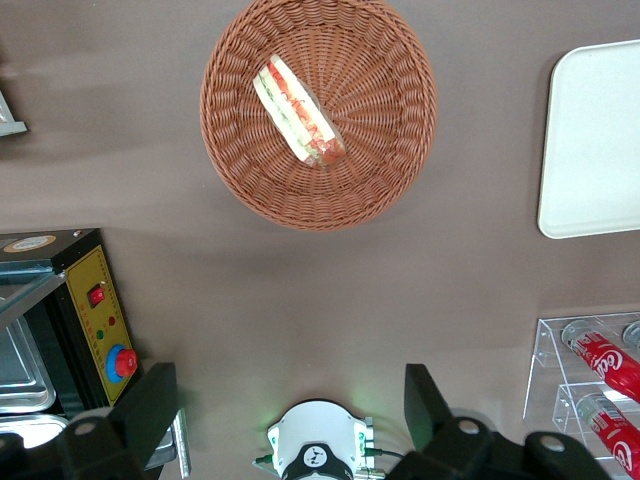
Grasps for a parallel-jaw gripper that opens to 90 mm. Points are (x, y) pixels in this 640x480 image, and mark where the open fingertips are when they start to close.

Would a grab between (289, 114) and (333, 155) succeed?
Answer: No

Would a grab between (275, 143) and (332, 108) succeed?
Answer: Yes

